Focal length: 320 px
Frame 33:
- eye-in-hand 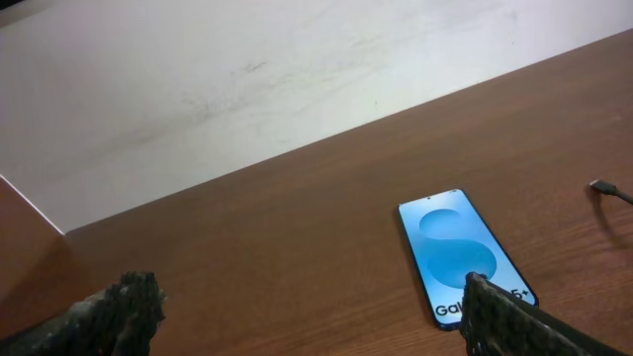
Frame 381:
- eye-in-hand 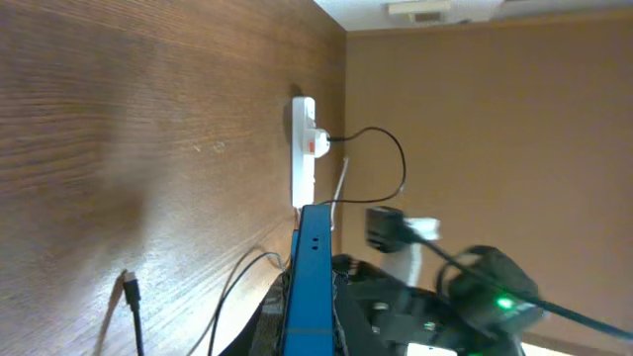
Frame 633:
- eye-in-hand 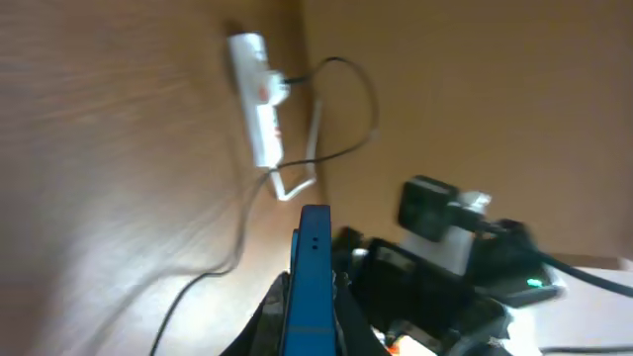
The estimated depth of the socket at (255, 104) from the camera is 49.3cm.
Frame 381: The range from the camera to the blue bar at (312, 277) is 8.5cm.
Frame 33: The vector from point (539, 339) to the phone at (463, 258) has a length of 23.8cm.
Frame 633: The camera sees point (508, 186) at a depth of 83.0cm.
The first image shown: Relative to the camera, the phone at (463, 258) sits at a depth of 28.5cm.
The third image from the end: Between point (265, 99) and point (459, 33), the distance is 36.2cm.
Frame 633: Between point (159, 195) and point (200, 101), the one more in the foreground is point (159, 195).
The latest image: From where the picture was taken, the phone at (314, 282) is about 8.3cm away.
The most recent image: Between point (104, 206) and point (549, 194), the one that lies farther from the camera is point (549, 194).
